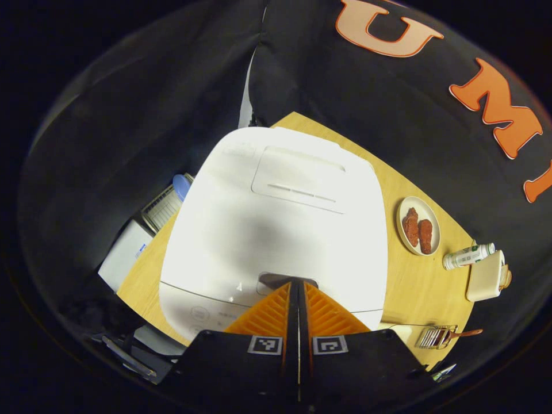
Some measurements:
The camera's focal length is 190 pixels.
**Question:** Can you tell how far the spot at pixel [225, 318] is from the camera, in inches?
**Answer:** From the viewpoint of this photo, the spot at pixel [225, 318] is 4.7 in away.

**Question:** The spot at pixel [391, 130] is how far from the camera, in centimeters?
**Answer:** The distance from the camera to the spot at pixel [391, 130] is 46.5 cm.

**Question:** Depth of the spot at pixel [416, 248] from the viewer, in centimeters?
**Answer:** The depth of the spot at pixel [416, 248] is 38.8 cm.

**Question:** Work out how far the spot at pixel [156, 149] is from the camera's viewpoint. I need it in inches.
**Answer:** The distance from the camera to the spot at pixel [156, 149] is 21.9 in.

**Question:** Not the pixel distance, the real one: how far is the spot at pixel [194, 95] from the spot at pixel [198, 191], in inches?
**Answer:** Straight-line distance, the spot at pixel [194, 95] to the spot at pixel [198, 191]: 23.3 in.

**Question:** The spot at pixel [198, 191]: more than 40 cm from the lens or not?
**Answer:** No.

